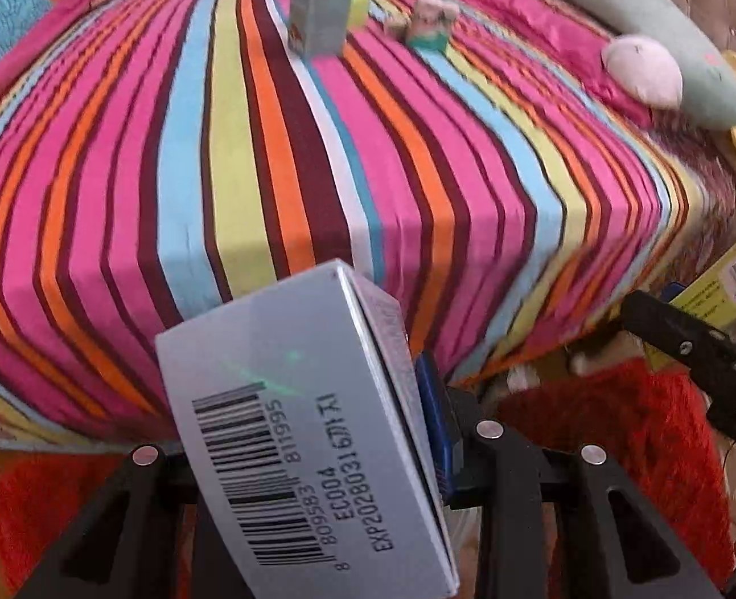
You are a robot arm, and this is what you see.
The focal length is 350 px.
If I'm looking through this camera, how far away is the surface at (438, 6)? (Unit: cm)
28.8 cm

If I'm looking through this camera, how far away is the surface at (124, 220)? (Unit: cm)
17.6 cm

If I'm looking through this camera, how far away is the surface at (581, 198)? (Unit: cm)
26.4 cm

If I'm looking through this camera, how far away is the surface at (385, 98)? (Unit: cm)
26.5 cm

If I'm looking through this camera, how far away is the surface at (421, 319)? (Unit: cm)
28.9 cm

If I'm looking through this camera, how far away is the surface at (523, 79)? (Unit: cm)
36.3 cm

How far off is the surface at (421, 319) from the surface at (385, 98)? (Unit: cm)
19.1 cm

